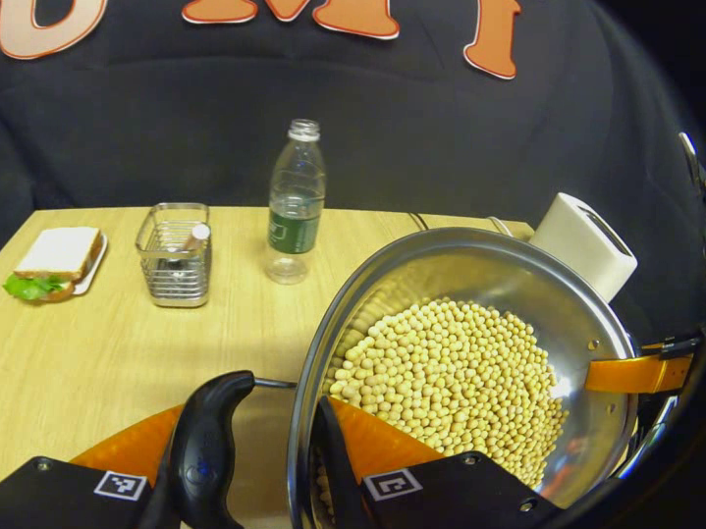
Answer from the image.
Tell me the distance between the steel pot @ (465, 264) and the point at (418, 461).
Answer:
6.6 inches
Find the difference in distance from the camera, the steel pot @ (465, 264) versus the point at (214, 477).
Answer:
5.9 inches
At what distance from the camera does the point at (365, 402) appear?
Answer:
6.7 inches
